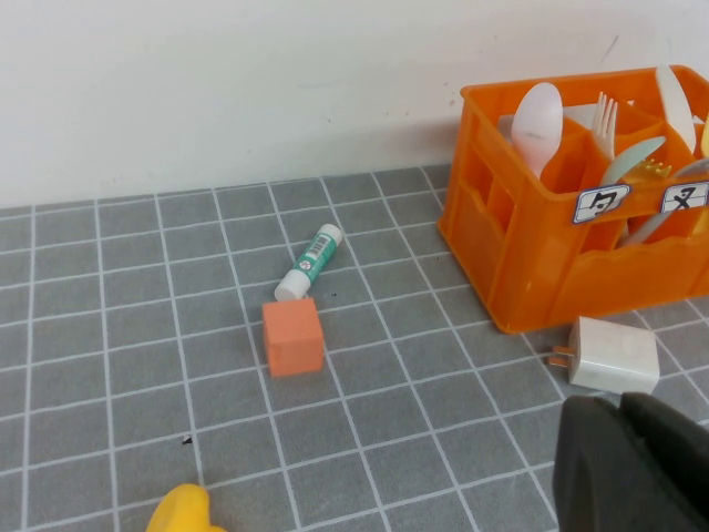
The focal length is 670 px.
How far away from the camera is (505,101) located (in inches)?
20.60

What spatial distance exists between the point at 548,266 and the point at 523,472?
5.47 inches

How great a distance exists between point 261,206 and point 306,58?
13.3cm

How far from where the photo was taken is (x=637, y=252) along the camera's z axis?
0.478m

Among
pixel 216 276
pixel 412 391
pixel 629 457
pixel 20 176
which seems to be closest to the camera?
pixel 629 457

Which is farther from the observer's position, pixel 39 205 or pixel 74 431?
pixel 39 205

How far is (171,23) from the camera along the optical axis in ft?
1.688

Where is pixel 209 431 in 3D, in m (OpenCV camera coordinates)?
(-0.090, 0.099, 0.428)

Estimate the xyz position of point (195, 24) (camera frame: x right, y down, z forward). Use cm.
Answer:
(-11.9, -19.4, 52.0)

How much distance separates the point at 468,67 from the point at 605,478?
567 millimetres

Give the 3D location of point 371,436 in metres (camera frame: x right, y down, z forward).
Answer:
(0.014, 0.103, 0.431)

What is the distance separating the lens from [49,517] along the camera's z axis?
38.2 cm

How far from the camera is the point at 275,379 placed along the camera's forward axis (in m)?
0.460

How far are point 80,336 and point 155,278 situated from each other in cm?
7.4

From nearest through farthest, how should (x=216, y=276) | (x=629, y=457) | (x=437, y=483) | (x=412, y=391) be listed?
(x=629, y=457)
(x=437, y=483)
(x=412, y=391)
(x=216, y=276)

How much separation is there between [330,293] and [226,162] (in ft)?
0.573

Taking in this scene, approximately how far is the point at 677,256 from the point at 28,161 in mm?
519

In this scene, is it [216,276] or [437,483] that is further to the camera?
[216,276]

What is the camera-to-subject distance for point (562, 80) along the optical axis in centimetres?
51.8

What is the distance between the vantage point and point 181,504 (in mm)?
352

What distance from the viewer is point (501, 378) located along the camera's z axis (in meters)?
0.472

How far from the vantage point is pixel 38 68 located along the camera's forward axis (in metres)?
0.514

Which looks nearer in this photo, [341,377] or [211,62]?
[341,377]
